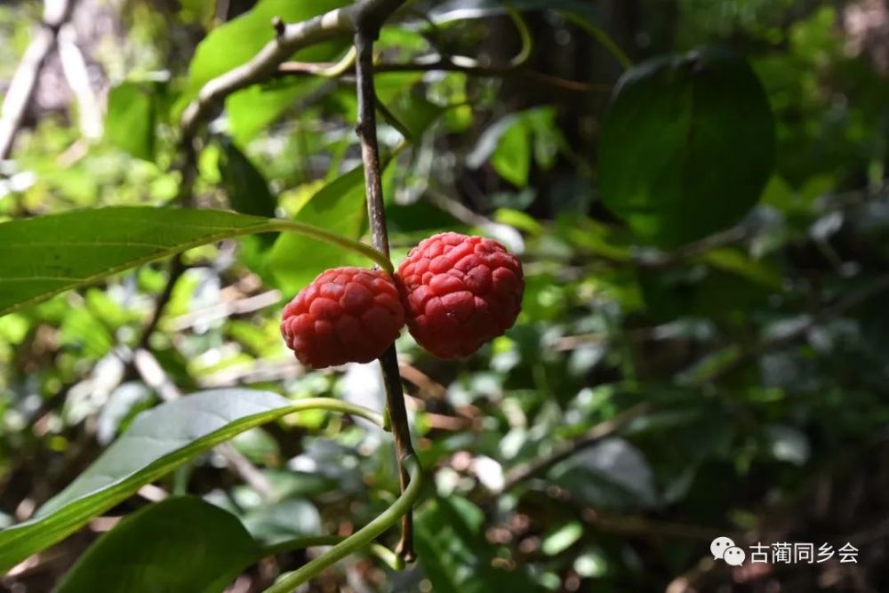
The green leaf near x=685, y=145 and the red fruit near x=343, y=317 sit about 122 mm from each other.
The real-world length of the thin twig near x=381, y=247 comes to approximately 98 mm.
The estimated width of the green leaf near x=685, y=145 is 43 mm.
From the image, the width of the green stem near x=331, y=540 is estimated at 2 mm.
Judging from the image, the pair of red fruit near x=418, y=295 is about 45 mm long.
When the green leaf near x=685, y=145 and the pair of red fruit near x=418, y=295 are compared by camera distance, the farther is the green leaf.
The thin twig near x=381, y=247 appears at a camera distance of 196 mm.
The true width of the red fruit near x=343, y=317 is 21 mm.
